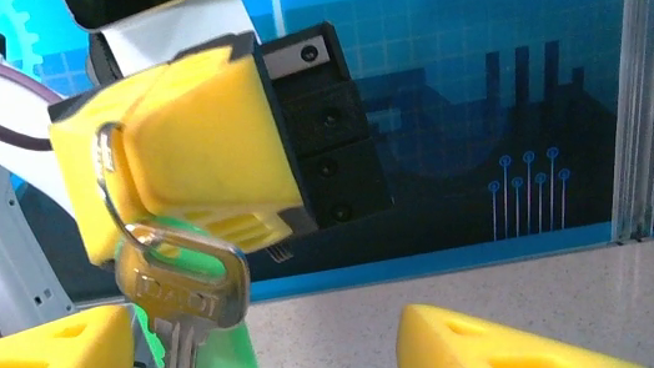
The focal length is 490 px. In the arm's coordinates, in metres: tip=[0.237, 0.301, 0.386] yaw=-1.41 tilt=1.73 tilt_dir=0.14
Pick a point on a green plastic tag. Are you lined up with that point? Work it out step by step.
Green plastic tag: at (226, 362)
Going straight down, the gripper lands at: (263, 329)
Offset right in the image: about -0.007 m
Offset up in the image: about -0.004 m
Image right, in the arm's axes = (cos(yaw), sin(yaw)) = (cos(-1.41), sin(-1.41)) = (0.160, -0.987)
Image up, in the arm's axes = (-sin(yaw), cos(yaw)) = (0.987, 0.160)
Move = offset right * image right + offset up * image up = -0.007 * (0.160, -0.987) + (-0.004) * (0.987, 0.160) = (-0.005, 0.006) m
New position = tip + move = (0.237, 0.301) + (-0.005, 0.006) = (0.232, 0.307) m
Length of the move = sqrt((-0.005)^2 + 0.006^2) = 0.008 m
Lined up (within 0.02 m)? 0.008 < 0.02, so yes
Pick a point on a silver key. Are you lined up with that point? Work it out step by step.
Silver key: at (180, 308)
Going straight down, the gripper lands at: (263, 329)
Offset right in the image: about -0.013 m
Offset up in the image: about -0.006 m, ignoring height (the point only appears above the landing spot because of the viewpoint)
Image right, in the arm's axes = (cos(yaw), sin(yaw)) = (cos(-1.41), sin(-1.41)) = (0.160, -0.987)
Image up, in the arm's axes = (-sin(yaw), cos(yaw)) = (0.987, 0.160)
Move = offset right * image right + offset up * image up = -0.013 * (0.160, -0.987) + (-0.006) * (0.987, 0.160) = (-0.008, 0.012) m
New position = tip + move = (0.237, 0.301) + (-0.008, 0.012) = (0.229, 0.313) m
Length of the move = sqrt((-0.008)^2 + 0.012^2) = 0.014 m
Lined up (within 0.02 m)? 0.014 < 0.02, so yes
